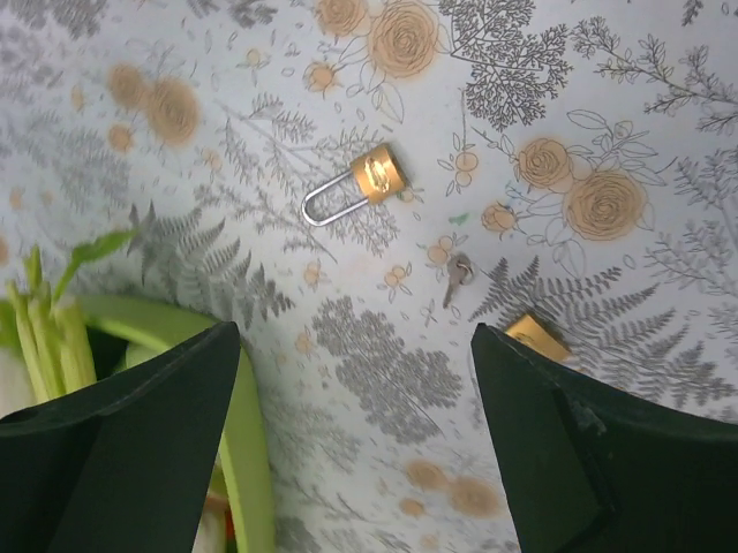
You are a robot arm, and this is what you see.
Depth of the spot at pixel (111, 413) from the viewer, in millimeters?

The depth is 77 millimeters.

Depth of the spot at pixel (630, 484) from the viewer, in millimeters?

The depth is 65 millimeters.

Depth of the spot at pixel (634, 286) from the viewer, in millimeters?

The depth is 259 millimeters.

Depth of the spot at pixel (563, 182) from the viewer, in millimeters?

The depth is 254 millimeters.

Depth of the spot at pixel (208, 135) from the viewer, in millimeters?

The depth is 317 millimeters.

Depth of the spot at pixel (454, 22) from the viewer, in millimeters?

The depth is 244 millimeters.

